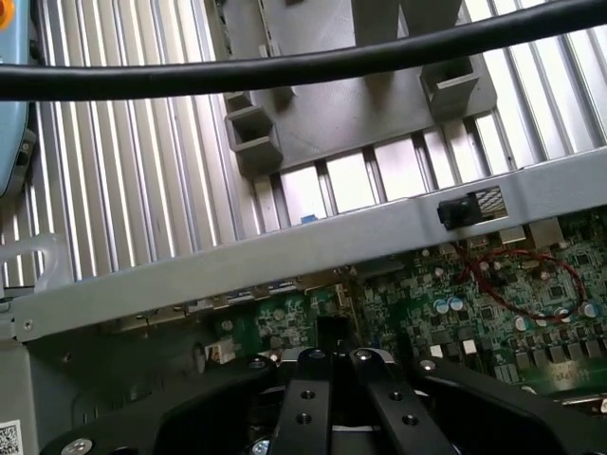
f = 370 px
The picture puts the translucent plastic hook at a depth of 0.177 m.
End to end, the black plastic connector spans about 0.013 m.
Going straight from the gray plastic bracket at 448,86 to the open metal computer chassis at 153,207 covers 0.254 m.
